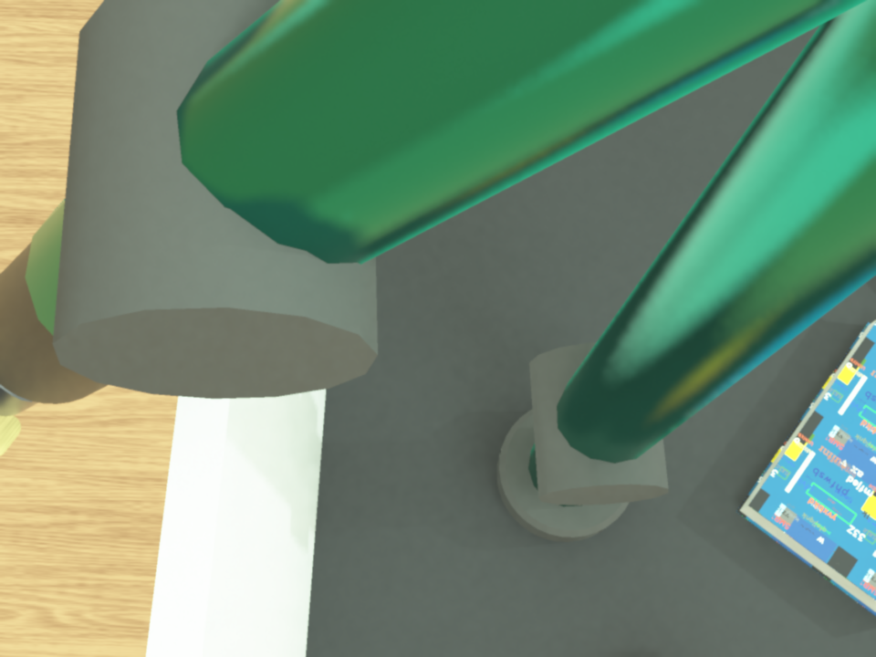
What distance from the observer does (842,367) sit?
2.365 ft

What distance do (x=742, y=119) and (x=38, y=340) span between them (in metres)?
0.643

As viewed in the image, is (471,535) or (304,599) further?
(471,535)

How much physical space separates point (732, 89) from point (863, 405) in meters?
0.275

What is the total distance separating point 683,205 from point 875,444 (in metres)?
0.223

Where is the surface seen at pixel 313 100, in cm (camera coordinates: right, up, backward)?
(-2.2, 4.1, -17.9)

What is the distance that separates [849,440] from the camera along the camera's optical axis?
687 millimetres

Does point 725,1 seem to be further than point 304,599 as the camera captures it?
No

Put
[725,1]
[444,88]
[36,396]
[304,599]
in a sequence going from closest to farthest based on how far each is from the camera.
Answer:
[725,1]
[444,88]
[36,396]
[304,599]

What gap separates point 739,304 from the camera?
0.304m

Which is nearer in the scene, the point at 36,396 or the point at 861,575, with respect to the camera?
the point at 36,396

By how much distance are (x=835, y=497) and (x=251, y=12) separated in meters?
0.581

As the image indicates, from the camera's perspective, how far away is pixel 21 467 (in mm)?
1508

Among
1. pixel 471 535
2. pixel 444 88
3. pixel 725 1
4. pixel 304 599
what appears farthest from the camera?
pixel 471 535

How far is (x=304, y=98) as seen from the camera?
18.0 centimetres

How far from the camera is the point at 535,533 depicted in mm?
685

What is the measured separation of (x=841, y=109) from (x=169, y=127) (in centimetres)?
14.3

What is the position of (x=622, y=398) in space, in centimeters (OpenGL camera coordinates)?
(7.8, -3.0, -42.6)

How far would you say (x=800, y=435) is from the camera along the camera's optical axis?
27.09 inches

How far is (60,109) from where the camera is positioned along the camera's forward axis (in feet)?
5.573

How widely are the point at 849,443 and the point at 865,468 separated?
0.065 feet

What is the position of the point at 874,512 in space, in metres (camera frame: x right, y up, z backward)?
(0.292, -0.123, -0.672)

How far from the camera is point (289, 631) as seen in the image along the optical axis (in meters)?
0.588
